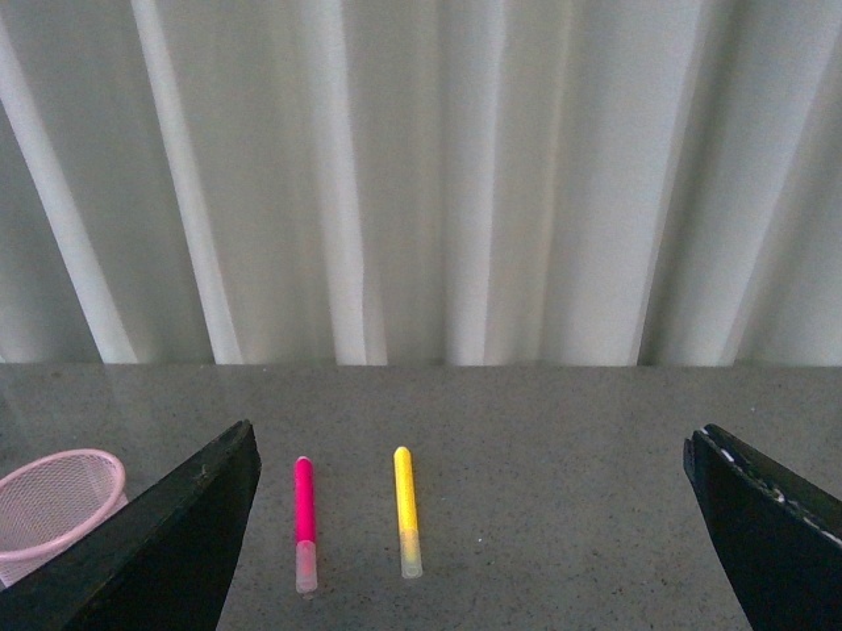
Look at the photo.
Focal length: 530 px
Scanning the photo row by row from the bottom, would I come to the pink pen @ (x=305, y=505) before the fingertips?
Yes
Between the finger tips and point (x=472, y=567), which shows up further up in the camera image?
The finger tips
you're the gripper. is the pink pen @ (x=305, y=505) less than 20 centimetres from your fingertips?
No
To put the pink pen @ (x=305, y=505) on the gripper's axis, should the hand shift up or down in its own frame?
Down
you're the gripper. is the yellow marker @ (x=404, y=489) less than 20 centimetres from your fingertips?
No
